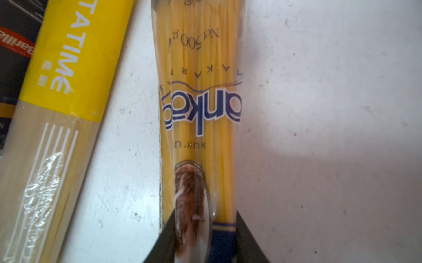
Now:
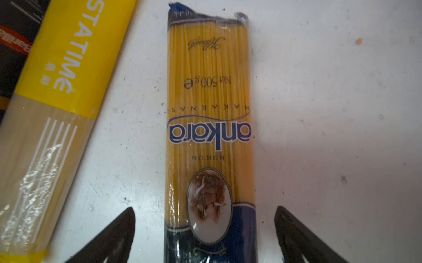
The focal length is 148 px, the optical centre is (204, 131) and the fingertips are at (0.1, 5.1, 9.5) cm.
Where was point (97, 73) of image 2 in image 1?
[96, 67]
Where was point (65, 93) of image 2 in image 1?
[62, 93]
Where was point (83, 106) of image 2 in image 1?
[83, 107]
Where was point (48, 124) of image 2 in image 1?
[45, 130]
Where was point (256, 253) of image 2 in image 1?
out of view
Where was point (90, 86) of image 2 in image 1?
[90, 84]
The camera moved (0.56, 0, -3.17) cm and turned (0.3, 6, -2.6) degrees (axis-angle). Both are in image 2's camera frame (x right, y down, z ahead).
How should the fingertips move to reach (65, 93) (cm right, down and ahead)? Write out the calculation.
Match in image 1: (62, 93)
Lens distortion: small
With the camera's turn undone = (62, 93) rotated by (-0.3, -6, 2.6) degrees = (31, 82)
Shift in x = 31 - 65 = -34 px
Pixels from centre = 31 - 204 = -173 px
Depth = (focal length · move right - pixels from centre · move ahead) / shift = (148 · 0.56 - (-173) · (-3.17)) / (-34) = (82.88 - 548.41) / (-34) = -465.53 / (-34) = 13.7 cm
Right of the camera ≈ -12.9 cm
Down from the camera ≈ -3.3 cm
From the fingertips = (right, down, depth) - fingertips = (-12.9, -3.3, 13.7) - (0.1, 5.1, 9.5) = (-13.0, -8.4, 4.2) cm
Would the fingertips close on that exact spot? no
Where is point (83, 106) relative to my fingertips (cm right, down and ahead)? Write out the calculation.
Match in image 1: (83, 107)
Lens distortion: small
With the camera's turn undone = (83, 107) rotated by (-0.3, -6, 2.6) degrees = (56, 99)
Shift in x = 56 - 83 = -27 px
Pixels from centre = 56 - 204 = -148 px
Depth = (focal length · move right - pixels from centre · move ahead) / shift = (148 · 0.56 - (-148) · (-3.17)) / (-27) = (82.88 - 469.16) / (-27) = -386.28 / (-27) = 14.3 cm
Right of the camera = (x - centre x) · depth / focal length = (83 - 204) · 14.3 / 148 = -11.7 cm
Down from the camera = (y - centre y) · depth / focal length = (106 - 131) · 14.3 / 148 = -2.4 cm
From the fingertips = (right, down, depth) - fingertips = (-11.7, -2.4, 14.3) - (0.1, 5.1, 9.5) = (-11.8, -7.5, 4.8) cm
Would the fingertips close on that exact spot? no
